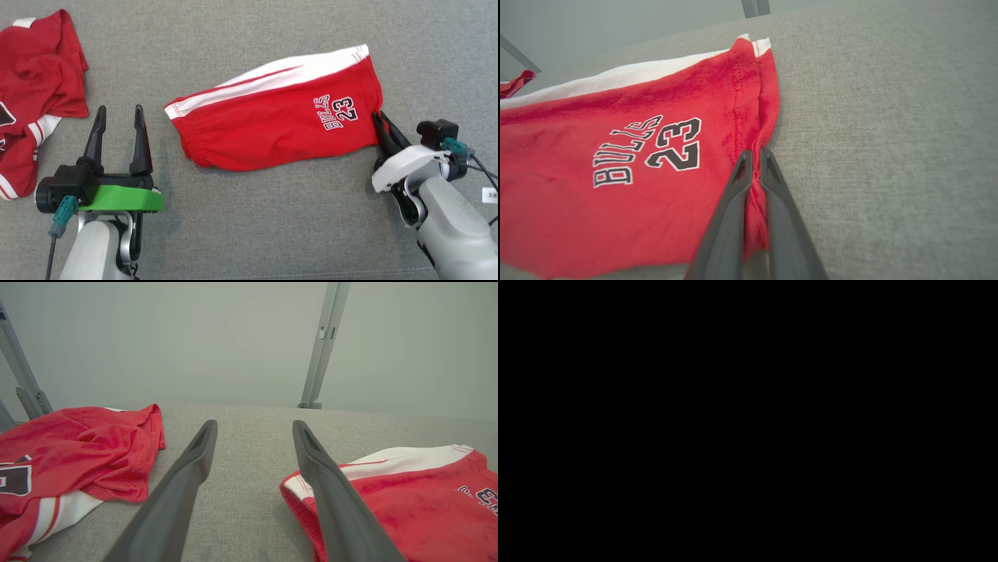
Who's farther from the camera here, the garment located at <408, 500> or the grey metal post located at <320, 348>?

the grey metal post

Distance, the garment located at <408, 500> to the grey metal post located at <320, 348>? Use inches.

approx. 20.9 in

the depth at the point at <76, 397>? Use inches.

approx. 26.8 in

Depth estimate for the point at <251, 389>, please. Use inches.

approx. 26.7 in

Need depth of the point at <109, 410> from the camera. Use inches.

approx. 11.8 in

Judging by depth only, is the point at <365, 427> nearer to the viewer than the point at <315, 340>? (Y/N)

Y

